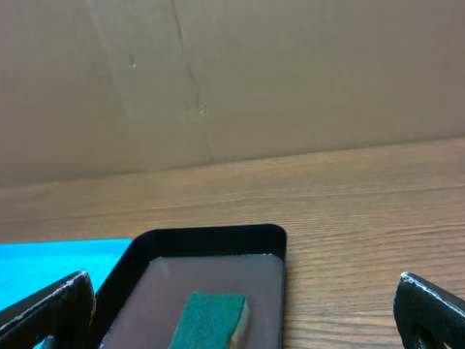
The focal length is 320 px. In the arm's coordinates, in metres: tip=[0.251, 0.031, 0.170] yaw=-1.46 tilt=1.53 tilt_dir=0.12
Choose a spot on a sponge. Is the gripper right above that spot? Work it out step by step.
Sponge: pixel (211, 328)
Going straight down, the gripper lands: below the image
Error right in the image ~ -0.054 m
Error up in the image ~ 0.107 m
Image right, in the arm's axes = (cos(yaw), sin(yaw)) = (cos(-1.46), sin(-1.46)) = (0.111, -0.994)
Image up, in the arm's axes = (-sin(yaw), cos(yaw)) = (0.994, 0.111)
Move = error right * image right + error up * image up = -0.054 * (0.111, -0.994) + 0.107 * (0.994, 0.111) = (0.100, 0.066) m
New position = tip + move = (0.251, 0.031) + (0.100, 0.066) = (0.351, 0.097) m
Distance to move = sqrt(0.100**2 + 0.066**2) = 0.120 m
Lined up (within 0.02 m)? 0.120 >= 0.02, so no
